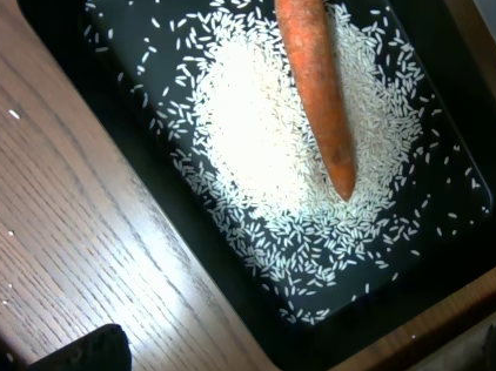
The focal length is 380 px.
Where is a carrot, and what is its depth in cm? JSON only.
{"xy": [301, 15], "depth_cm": 20.4}
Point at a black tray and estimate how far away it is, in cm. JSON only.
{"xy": [305, 349], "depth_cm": 25.1}
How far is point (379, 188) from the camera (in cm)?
25.1
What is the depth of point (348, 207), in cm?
25.1
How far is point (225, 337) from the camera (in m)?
0.27
